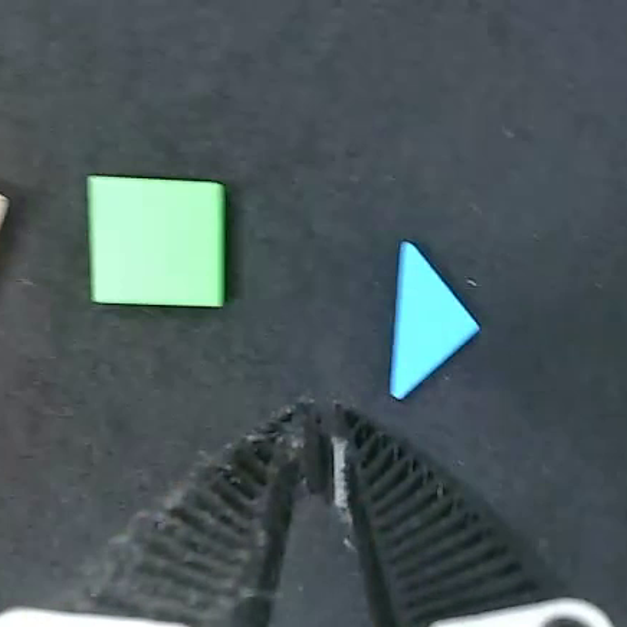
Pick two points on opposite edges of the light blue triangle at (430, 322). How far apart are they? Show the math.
True span ≈ 2.7 cm
Edges: (394, 320), (479, 325)
Span in the image = √((479 - 394)² + (325 - 320)²) = 85 px
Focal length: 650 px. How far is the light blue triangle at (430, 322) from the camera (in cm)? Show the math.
Distance from the camera = focal length × true span / span in the image = 650 × 2.7 / 85 = 20.6 cm
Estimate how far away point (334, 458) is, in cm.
11.9
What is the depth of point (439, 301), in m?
0.203
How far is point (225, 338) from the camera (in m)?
0.204
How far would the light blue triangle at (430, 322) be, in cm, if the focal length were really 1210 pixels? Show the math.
Distance from the camera = focal length × true span / span in the image = 1210 × 2.7 / 85 = 38.4 cm
